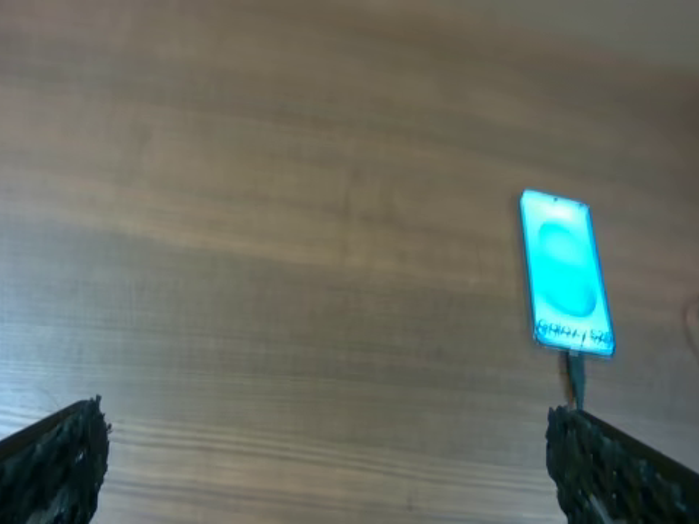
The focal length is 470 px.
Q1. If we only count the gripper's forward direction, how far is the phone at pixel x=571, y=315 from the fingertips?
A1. 25 centimeters

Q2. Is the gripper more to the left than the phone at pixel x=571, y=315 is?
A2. Yes

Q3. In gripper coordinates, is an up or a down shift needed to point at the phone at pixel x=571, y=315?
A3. Down

